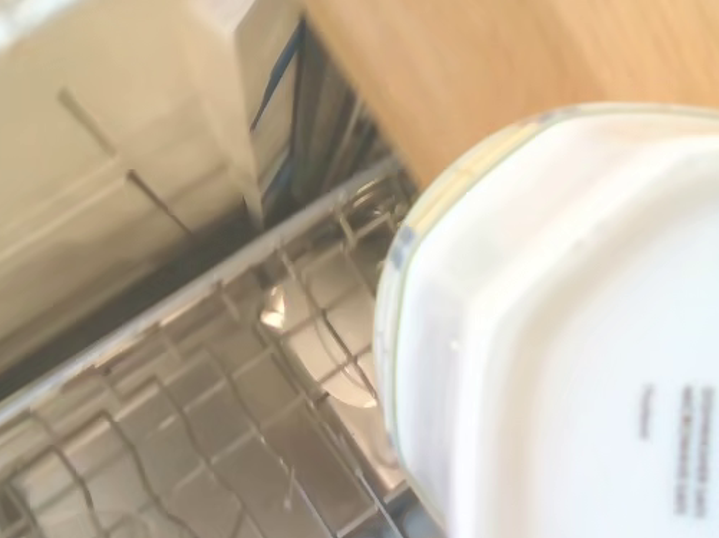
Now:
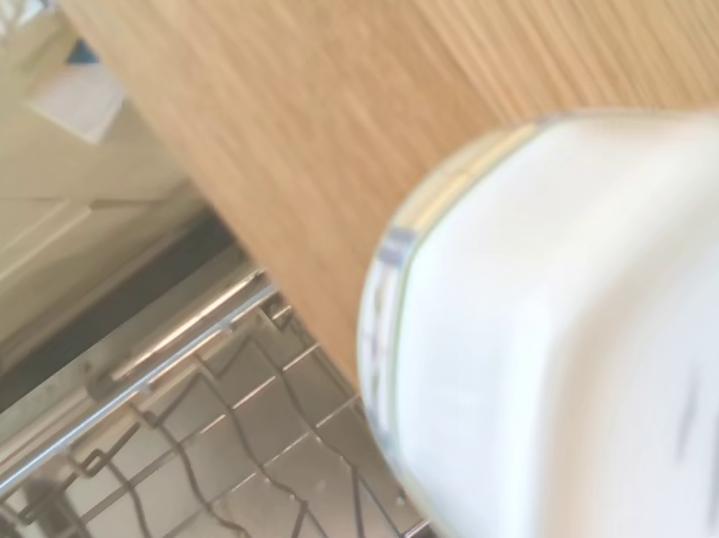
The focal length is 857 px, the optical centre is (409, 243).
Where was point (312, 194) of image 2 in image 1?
[426, 41]
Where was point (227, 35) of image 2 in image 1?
out of view
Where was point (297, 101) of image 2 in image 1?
out of view
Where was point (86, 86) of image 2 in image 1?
out of view
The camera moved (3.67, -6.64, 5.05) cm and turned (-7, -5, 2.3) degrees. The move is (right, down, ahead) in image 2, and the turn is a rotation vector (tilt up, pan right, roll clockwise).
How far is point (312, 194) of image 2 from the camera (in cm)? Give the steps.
In image 1: (426, 41)
Lens distortion: small
Corrected for the turn = (426, 41) rotated by (7, 5, -2.3) degrees = (493, -77)
Disparity in y = -77 - 194 = -271 px
Pixels from centre = -77 - 243 = -320 px
Depth = (focal length * move down - pixels from centre * move ahead) / disparity = (857 * (-6.64) - (-320) * 5.05) / (-271) = (-5690.48 - (-1616)) / (-271) = -4074.48 / (-271) = 15.0 cm
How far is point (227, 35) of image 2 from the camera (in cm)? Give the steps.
In image 1: out of view, so can't triangulate
Estimated depth: about 14.8 cm
